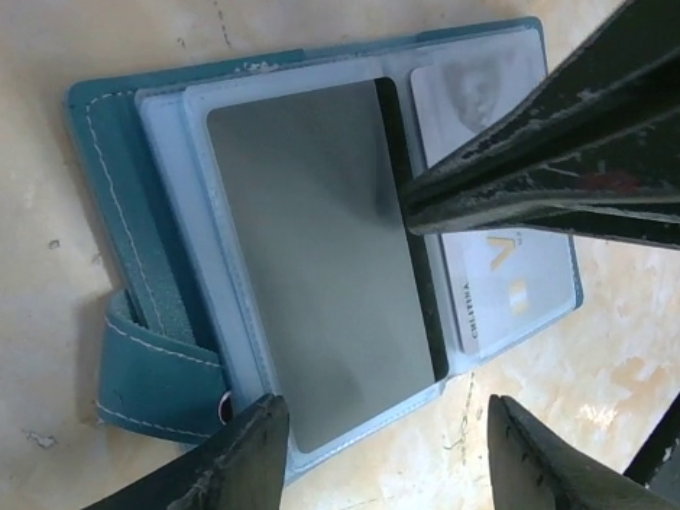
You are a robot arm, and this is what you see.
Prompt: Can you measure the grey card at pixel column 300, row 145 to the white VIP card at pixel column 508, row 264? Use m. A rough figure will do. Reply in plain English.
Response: A straight line from the grey card at pixel column 300, row 145 to the white VIP card at pixel column 508, row 264 would be 0.08 m long.

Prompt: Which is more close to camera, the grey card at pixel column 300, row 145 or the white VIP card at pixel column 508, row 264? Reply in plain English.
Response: Comparing the grey card at pixel column 300, row 145 and the white VIP card at pixel column 508, row 264, the smaller distance from the camera belongs to the grey card.

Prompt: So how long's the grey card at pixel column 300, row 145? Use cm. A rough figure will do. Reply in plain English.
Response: Judging from the image, the grey card at pixel column 300, row 145 is about 8 cm long.

